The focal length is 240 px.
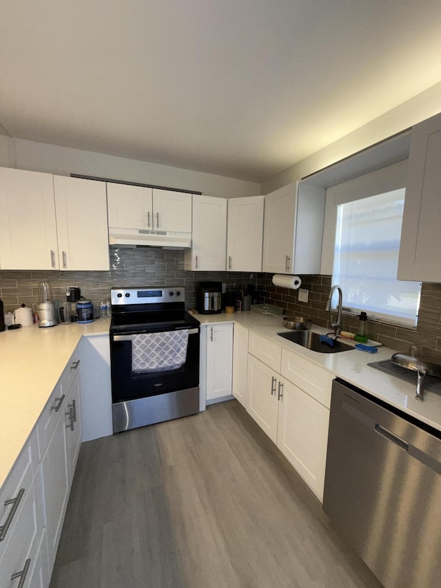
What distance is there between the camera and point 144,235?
2.21 m

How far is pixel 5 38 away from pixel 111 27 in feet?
1.67

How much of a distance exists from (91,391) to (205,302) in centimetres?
129

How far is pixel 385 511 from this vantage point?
102 cm

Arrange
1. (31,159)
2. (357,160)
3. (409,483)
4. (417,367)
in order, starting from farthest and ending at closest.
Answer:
(31,159)
(357,160)
(417,367)
(409,483)

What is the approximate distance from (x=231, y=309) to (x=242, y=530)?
1.79 m

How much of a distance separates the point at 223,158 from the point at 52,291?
207cm

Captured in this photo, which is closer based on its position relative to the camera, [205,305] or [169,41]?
[169,41]

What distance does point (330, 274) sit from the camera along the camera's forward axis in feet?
6.74

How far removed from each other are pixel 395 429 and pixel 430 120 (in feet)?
4.46

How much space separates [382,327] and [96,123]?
8.34ft

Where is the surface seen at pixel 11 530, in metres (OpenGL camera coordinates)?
(-0.59, -0.66, -0.67)

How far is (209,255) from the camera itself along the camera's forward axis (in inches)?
100

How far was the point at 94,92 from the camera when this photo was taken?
1.42m

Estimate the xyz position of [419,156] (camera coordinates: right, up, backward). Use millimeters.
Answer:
(930, 642, -1105)

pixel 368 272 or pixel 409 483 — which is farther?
pixel 368 272

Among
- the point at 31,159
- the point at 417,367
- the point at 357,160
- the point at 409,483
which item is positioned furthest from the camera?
the point at 31,159

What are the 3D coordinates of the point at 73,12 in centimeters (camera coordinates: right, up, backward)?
(-60, 114, -96)

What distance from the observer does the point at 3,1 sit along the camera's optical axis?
91 cm

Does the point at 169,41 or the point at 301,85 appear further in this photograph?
the point at 301,85

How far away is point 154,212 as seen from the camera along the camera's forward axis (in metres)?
2.26

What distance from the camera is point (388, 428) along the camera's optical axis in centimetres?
100

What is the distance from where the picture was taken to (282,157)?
7.54ft
